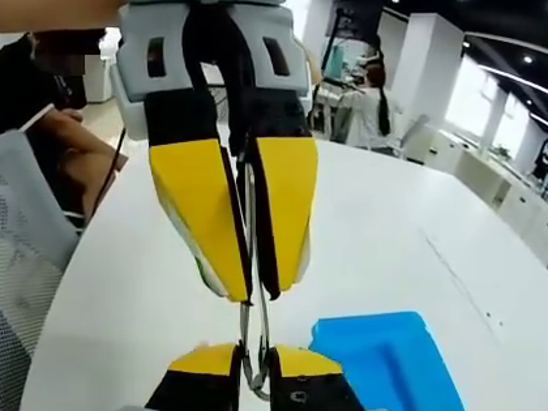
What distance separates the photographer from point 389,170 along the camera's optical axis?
79.0cm

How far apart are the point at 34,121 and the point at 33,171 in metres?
0.52

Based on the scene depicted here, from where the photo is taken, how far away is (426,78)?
337.8cm

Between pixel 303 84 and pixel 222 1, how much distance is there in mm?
60

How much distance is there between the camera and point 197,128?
7.9 cm

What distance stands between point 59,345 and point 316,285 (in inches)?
11.20

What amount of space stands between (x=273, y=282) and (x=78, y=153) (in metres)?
0.85

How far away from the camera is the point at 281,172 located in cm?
8.4

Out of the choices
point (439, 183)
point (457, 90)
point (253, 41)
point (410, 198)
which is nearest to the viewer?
point (253, 41)

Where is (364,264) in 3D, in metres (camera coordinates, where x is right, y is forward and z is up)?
(0.130, 0.374, -0.082)

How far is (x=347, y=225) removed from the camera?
0.45 m

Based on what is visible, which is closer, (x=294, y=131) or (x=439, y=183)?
(x=294, y=131)

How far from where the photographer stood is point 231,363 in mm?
85

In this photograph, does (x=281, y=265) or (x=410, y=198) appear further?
(x=410, y=198)

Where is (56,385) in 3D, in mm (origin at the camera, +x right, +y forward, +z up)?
(-173, 133, -143)

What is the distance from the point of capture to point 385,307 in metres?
0.31

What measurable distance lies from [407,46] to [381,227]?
442.0cm

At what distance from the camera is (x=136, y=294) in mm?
241

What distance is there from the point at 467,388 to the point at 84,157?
997 mm

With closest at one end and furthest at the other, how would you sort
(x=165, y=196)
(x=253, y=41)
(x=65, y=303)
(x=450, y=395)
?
(x=165, y=196), (x=253, y=41), (x=450, y=395), (x=65, y=303)

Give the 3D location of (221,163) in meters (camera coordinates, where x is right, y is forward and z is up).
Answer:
(-0.015, 0.078, 0.012)

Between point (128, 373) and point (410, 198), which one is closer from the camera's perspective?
point (128, 373)

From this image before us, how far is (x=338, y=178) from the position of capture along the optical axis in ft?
2.05
